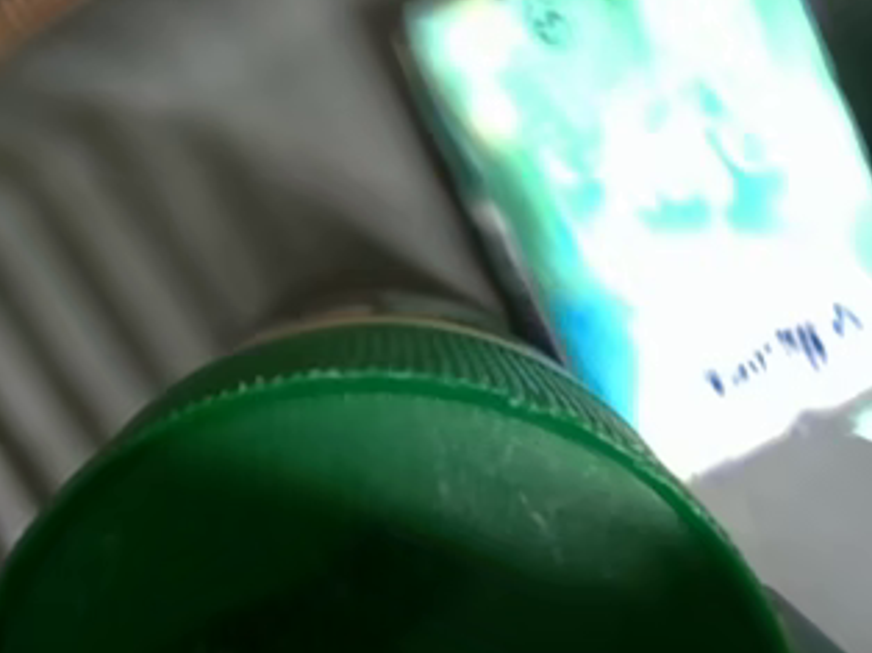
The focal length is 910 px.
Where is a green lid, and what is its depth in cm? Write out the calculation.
Location: (373, 598)
Opposite edges: (4, 571), (748, 571)
Span in pixels = 748 − 4 = 744 px
True span ≈ 5.3 cm
Depth = focal length × true span / span in pixels = 910 × 5.3 / 744 = 6.5 cm
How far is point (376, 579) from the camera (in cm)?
6.4
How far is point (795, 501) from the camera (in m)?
0.156
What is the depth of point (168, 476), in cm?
6.3
